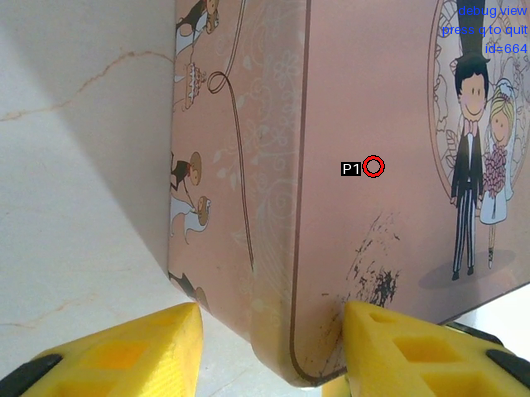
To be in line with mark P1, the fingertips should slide 3.1 centimeters to the right.
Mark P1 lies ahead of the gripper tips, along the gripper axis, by 2.5 centimeters.
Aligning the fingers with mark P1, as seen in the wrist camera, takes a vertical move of 3.7 centimeters up.
